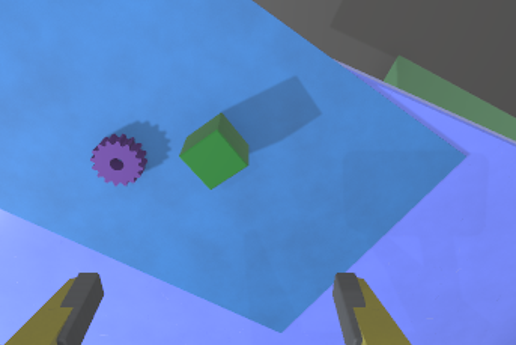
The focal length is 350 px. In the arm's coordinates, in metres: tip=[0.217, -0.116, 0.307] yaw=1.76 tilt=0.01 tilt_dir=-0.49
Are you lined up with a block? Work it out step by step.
Block: pixel (215, 151)
Going straight down, the gripper lands at: (239, 92)
Error right in the image ≈ -0.018 m
Error up in the image ≈ -0.037 m
Image right, in the arm's axes = (cos(yaw), sin(yaw)) = (cos(1.76), sin(1.76)) = (-0.188, 0.982)
Image up, in the arm's axes = (-sin(yaw), cos(yaw)) = (-0.982, -0.188)
Move = error right * image right + error up * image up = -0.018 * (-0.188, 0.982) + (-0.037) * (-0.982, -0.188) = (0.040, -0.011) m
Target = tip + move = (0.217, -0.116) + (0.040, -0.011) = (0.257, -0.127) m
Length of the move = sqrt(0.040^2 + (-0.011)^2) = 0.041 m
Lined up (within 0.02 m)? 0.041 >= 0.02, so no
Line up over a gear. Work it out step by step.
Gear: pixel (115, 166)
Going straight down, the gripper lands at: (239, 92)
Error right in the image ≈ -0.117 m
Error up in the image ≈ -0.069 m
Image right, in the arm's axes = (cos(yaw), sin(yaw)) = (cos(1.76), sin(1.76)) = (-0.188, 0.982)
Image up, in the arm's axes = (-sin(yaw), cos(yaw)) = (-0.982, -0.188)
Move = error right * image right + error up * image up = -0.117 * (-0.188, 0.982) + (-0.069) * (-0.982, -0.188) = (0.090, -0.102) m
Target = tip + move = (0.217, -0.116) + (0.090, -0.102) = (0.307, -0.218) m
Length of the move = sqrt(0.090^2 + (-0.102)^2) = 0.136 m
Already lined up (within 0.02 m)? 0.136 >= 0.02, so no
